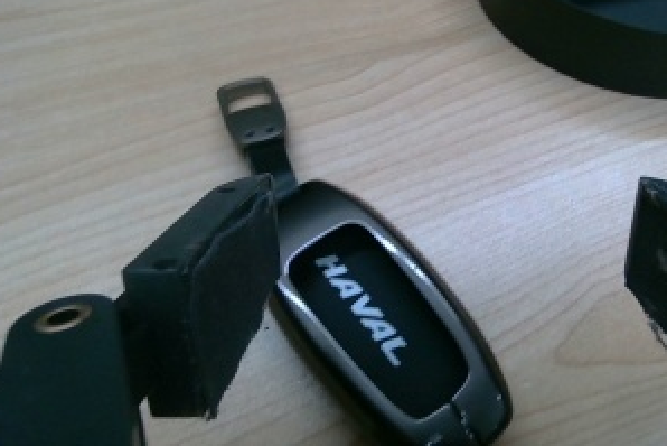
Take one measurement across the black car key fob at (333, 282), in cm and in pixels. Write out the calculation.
Actual size ≈ 3.7 cm
Opposite edges: (284, 324), (394, 233)
Size in pixels = sqrt((394 - 284)^2 + (324 - 233)^2) = 143 px
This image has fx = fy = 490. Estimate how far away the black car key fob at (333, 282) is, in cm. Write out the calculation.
Distance = focal length * actual size / size in pixels = 490 * 3.7 / 143 = 12.7 cm
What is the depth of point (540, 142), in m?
0.177
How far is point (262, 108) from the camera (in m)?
0.173
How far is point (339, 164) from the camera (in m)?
0.172
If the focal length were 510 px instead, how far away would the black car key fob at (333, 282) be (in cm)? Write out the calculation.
Distance = focal length * actual size / size in pixels = 510 * 3.7 / 143 = 13.2 cm
